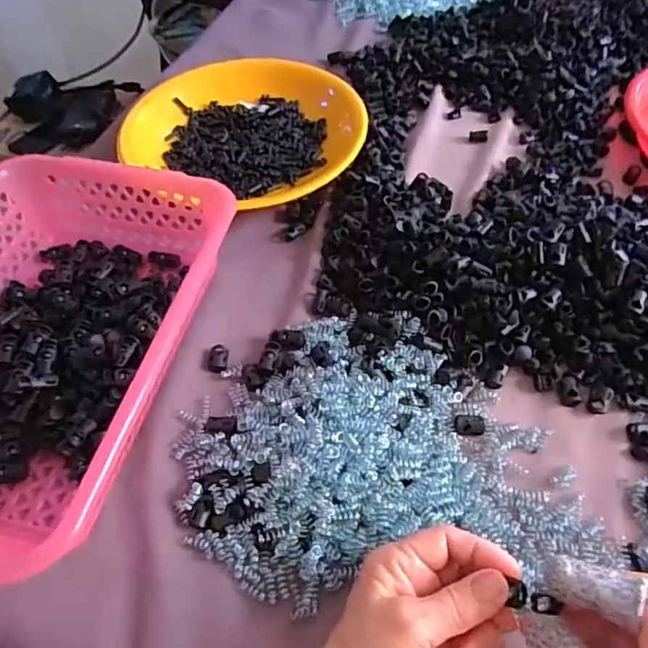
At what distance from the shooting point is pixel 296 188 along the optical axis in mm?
509

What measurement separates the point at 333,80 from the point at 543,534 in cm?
47.7

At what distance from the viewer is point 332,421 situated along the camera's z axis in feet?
1.17

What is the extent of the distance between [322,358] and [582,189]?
313 mm

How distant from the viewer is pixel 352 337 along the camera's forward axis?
413mm

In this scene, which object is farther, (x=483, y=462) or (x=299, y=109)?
(x=299, y=109)

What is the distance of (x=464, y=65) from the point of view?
617mm

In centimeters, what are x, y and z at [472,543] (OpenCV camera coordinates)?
(8.0, 11.8, 28.9)

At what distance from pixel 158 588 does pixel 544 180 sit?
46.3cm

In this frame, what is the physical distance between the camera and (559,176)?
517 millimetres

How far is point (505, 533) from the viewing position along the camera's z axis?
13.11 inches

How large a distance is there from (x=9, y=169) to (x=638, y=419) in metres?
0.52

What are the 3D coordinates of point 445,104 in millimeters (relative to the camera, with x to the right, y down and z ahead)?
(136, -246, 605)

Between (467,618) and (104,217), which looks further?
(104,217)

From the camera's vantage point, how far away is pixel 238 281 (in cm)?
46.6

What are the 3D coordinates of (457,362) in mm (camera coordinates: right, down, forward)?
(99, 28, 402)

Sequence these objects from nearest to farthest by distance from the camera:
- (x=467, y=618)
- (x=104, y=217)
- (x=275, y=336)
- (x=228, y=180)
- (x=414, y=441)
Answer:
1. (x=467, y=618)
2. (x=414, y=441)
3. (x=275, y=336)
4. (x=104, y=217)
5. (x=228, y=180)

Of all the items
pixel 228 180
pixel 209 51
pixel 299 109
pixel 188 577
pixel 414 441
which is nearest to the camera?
pixel 188 577

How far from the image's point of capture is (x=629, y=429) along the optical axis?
0.37 metres

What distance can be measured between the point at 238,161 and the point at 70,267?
0.639ft

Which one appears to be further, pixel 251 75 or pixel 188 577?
pixel 251 75

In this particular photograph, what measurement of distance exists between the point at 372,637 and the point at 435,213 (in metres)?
0.36

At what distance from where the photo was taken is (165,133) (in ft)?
1.87
